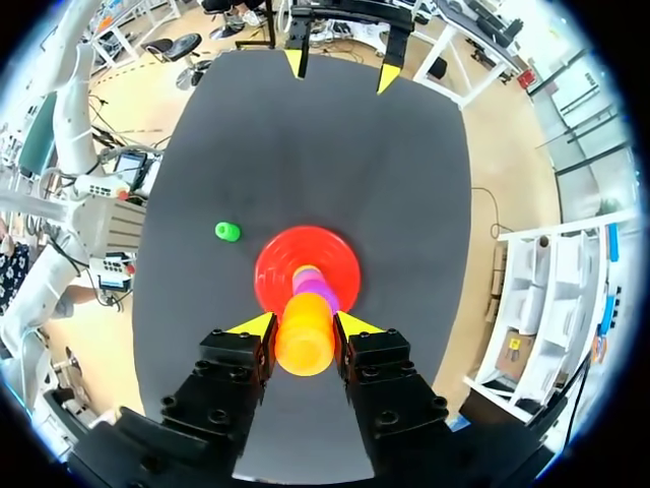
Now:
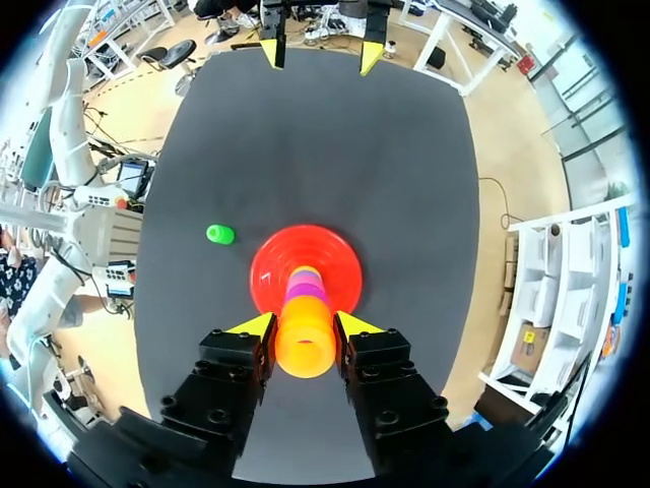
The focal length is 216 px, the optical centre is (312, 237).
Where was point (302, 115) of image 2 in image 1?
[309, 120]
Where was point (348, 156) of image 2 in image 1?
[352, 163]
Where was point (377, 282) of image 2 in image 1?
[373, 283]
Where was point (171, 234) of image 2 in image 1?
[174, 229]
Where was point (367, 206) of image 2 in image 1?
[366, 212]
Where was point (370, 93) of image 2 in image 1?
[374, 102]
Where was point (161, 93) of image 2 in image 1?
[163, 84]
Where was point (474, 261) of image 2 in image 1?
[464, 267]
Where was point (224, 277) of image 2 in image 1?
[227, 273]
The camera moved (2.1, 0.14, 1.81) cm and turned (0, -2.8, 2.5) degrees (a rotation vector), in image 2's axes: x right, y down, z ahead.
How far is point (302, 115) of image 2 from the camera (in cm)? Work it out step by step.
Same point in image 1: (309, 120)
Lens distortion: too large to triangulate
Depth by eye ≈ 35.6 cm
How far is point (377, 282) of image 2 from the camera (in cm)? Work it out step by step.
Same point in image 1: (373, 283)
Lens distortion: small
With the camera's turn undone = (373, 283) rotated by (0, 2.8, -2.5) degrees = (387, 281)
Shift in x = 387 - 377 = 10 px
Pixels from centre = 387 - 312 = 75 px
Depth = (focal length · move right - pixels from centre · move ahead) / shift = (216 · 2.1 - 75 · 1.81) / 10 = (453.6 - 135.75) / 10 = 317.85 / 10 = 31.8 cm
